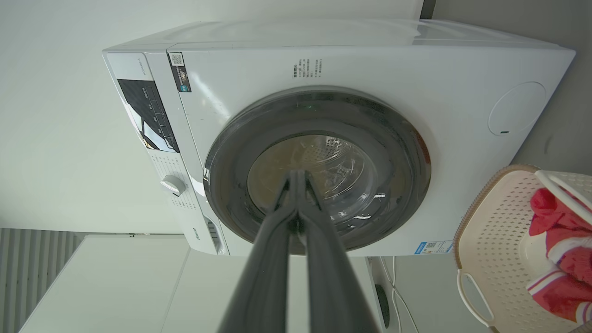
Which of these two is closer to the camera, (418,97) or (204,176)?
(418,97)

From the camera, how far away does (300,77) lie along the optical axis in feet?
1.267

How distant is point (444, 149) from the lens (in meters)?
0.479

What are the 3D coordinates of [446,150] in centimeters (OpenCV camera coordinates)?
(32.4, -3.2, 47.9)

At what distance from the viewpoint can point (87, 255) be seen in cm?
136.3

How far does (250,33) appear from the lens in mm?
495

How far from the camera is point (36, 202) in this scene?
1.332 metres

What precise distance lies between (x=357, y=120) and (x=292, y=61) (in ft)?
0.487

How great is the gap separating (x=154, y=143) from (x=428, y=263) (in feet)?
3.423

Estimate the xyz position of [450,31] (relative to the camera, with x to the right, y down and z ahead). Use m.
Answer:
(0.356, -0.301, 0.501)

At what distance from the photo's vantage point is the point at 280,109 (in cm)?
38.3

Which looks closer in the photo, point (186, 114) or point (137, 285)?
point (186, 114)

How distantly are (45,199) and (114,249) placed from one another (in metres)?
0.499

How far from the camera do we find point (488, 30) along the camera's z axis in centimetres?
53.6

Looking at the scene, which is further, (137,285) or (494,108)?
(137,285)

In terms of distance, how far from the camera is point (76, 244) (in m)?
1.573

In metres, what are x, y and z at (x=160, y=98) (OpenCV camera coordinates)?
(-0.245, -0.122, 0.417)

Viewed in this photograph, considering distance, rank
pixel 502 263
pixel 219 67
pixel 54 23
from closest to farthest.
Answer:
pixel 219 67 → pixel 502 263 → pixel 54 23

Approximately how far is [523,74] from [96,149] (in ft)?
5.150

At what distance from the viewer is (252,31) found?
1.716ft

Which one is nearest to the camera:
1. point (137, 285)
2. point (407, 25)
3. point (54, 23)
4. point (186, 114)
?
point (186, 114)

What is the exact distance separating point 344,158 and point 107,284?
1492 millimetres

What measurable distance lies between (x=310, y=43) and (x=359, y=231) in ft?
1.545
